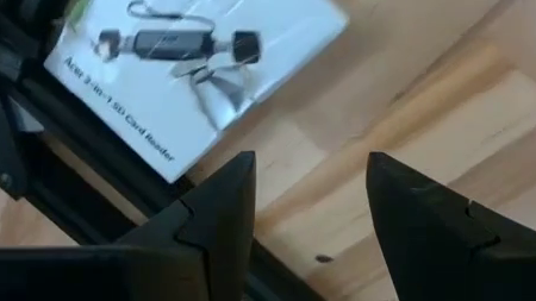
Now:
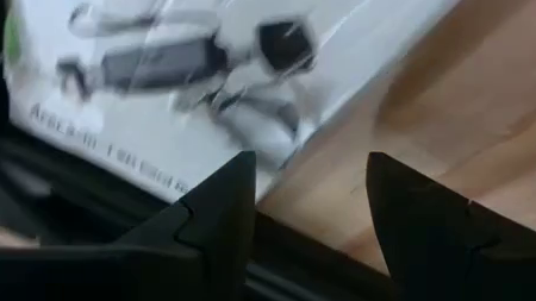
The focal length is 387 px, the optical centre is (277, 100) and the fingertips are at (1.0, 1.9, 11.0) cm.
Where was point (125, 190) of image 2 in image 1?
[104, 134]
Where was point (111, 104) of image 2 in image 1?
[127, 65]
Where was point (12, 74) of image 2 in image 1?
[65, 33]
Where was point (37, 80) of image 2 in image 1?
[80, 41]
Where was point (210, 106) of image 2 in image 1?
[192, 77]
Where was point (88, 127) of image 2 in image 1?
[102, 80]
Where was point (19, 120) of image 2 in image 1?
[52, 66]
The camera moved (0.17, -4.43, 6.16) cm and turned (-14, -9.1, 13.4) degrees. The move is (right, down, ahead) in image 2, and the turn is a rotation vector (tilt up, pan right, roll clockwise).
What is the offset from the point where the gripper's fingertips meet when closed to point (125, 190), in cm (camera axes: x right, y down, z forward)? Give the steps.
Match in image 1: (104, 134)
Lens distortion: small
With the camera's turn undone = (104, 134) rotated by (14, 9.1, -13.4) degrees = (174, 71)
Parallax in y = 71 - 190 = -119 px
Pixels from centre = 71 - 100 = -29 px
Depth = (focal length × move down - pixels from centre × move ahead) / parallax = (387 × (-4.43) - (-29) × 6.16) / (-119) = (-1714.41 - (-178.64)) / (-119) = -1535.77 / (-119) = 12.9 cm
Right of the camera = (x - centre x) × depth / focal length = (125 - 277) × 12.9 / 387 = -5.1 cm
Down from the camera = (y - centre y) × depth / focal length = (190 - 100) × 12.9 / 387 = 3.0 cm
Offset = (right, down, depth) - fingertips = (-5.1, 3.0, 12.9) - (1.0, 1.9, 11.0) = (-6.1, 1.1, 1.9) cm
If I closed now, would that point be between the fingertips? no
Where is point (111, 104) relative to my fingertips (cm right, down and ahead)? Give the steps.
Match in image 1: (127, 65)
Lens distortion: small
With the camera's turn undone = (127, 65) rotated by (14, 9.1, -13.4) degrees = (174, 0)
Parallax in y = 0 - 104 = -104 px
Pixels from centre = 0 - 100 = -100 px
Depth = (focal length × move down - pixels from centre × move ahead) / parallax = (387 × (-4.43) - (-100) × 6.16) / (-104) = (-1714.41 - (-616)) / (-104) = -1098.41 / (-104) = 10.6 cm
Right of the camera = (x - centre x) × depth / focal length = (111 - 277) × 10.6 / 387 = -4.5 cm
Down from the camera = (y - centre y) × depth / focal length = (104 - 100) × 10.6 / 387 = 0.1 cm
Offset = (right, down, depth) - fingertips = (-4.5, 0.1, 10.6) - (1.0, 1.9, 11.0) = (-5.5, -1.8, -0.4) cm
If I closed now, would that point be between the fingertips? no
